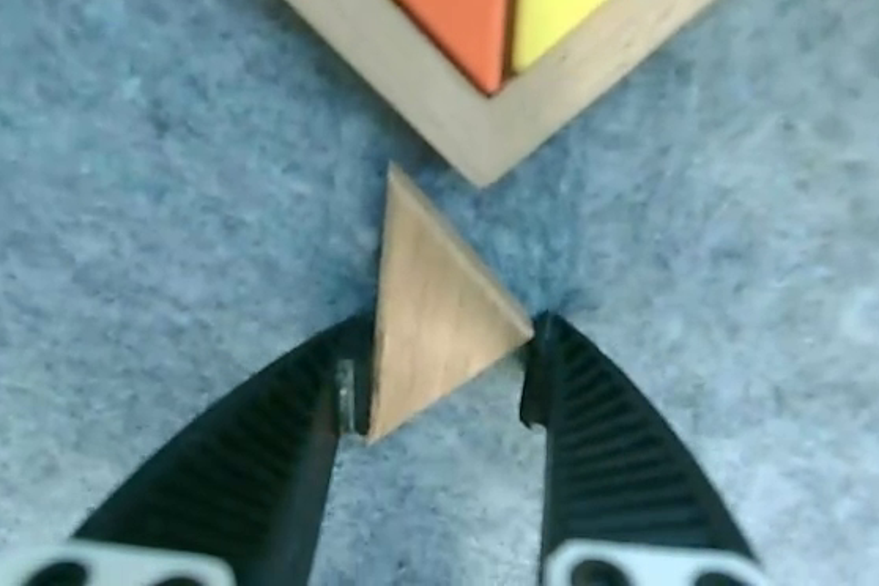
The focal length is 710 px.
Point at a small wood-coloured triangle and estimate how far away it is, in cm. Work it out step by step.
Position in the image: (427, 303)
Edges: (377, 302), (523, 313)
Span in the image = sqrt((523 - 377)^2 + (313 - 302)^2) = 146 px
Physical span ≈ 2.3 cm
Depth = focal length * physical span / span in the image = 710 * 2.3 / 146 = 11.2 cm
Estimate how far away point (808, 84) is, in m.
0.099
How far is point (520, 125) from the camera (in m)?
0.093
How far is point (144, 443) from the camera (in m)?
0.128
